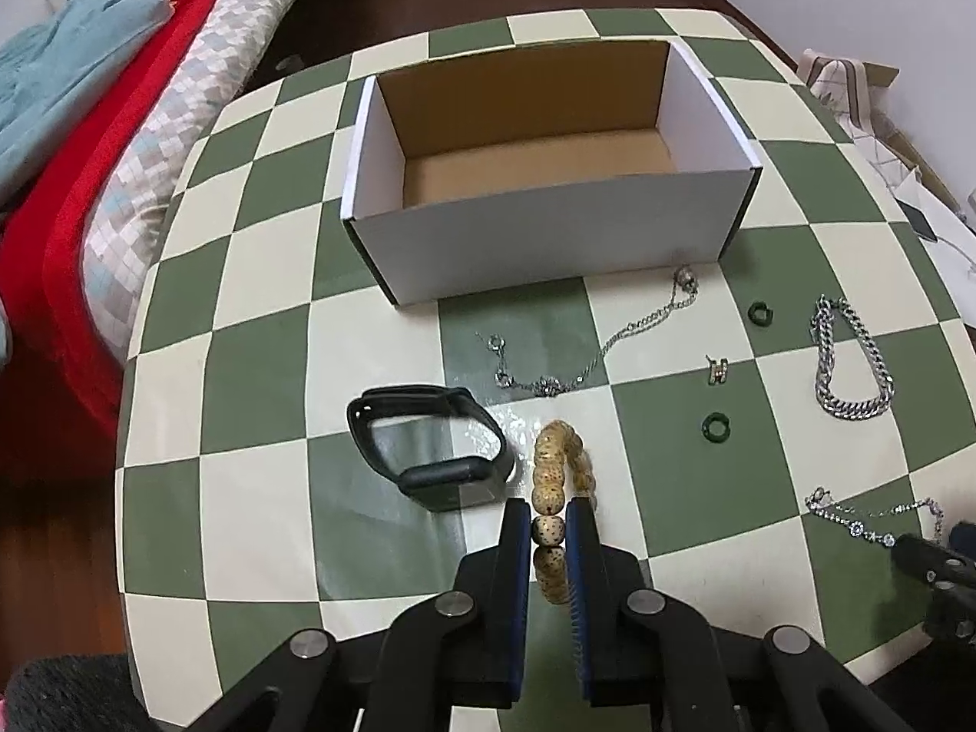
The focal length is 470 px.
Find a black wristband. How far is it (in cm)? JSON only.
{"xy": [431, 485], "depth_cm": 17.3}
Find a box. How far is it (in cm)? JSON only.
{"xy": [517, 166], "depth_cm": 26.7}
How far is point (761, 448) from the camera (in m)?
0.203
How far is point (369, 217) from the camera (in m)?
0.172
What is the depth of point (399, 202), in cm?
25.1
